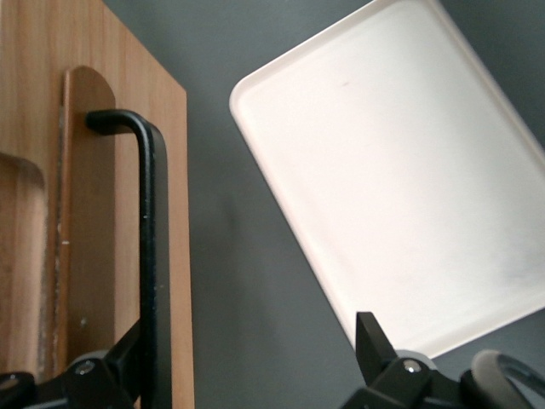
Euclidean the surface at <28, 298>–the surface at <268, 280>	27.7 centimetres
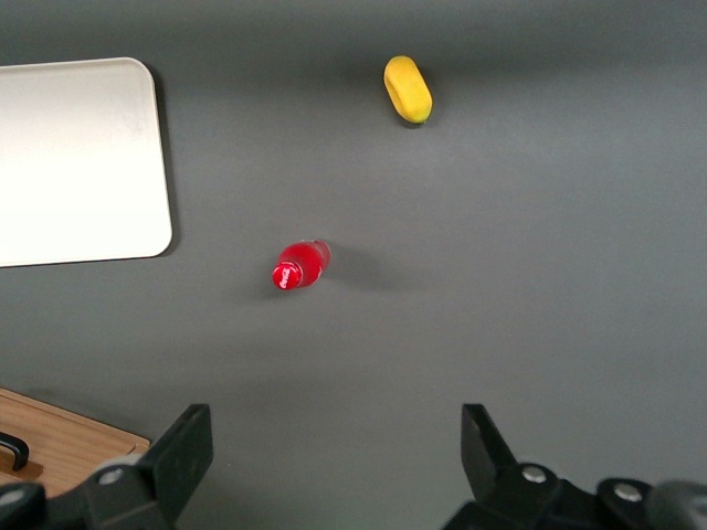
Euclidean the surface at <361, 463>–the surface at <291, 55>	59.3 centimetres
